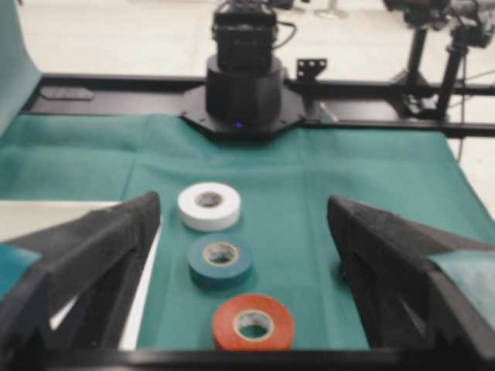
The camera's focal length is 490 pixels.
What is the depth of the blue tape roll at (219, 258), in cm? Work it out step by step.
Actual size ≈ 6.7 cm
Edge pixels: (189, 261), (252, 261)
Size in pixels = 252 − 189 = 63 px
Distance from the camera = focal length × actual size / size in pixels = 490 × 6.7 / 63 = 52.1 cm
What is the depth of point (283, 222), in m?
0.611
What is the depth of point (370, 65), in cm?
346.5
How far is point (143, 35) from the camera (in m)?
3.453
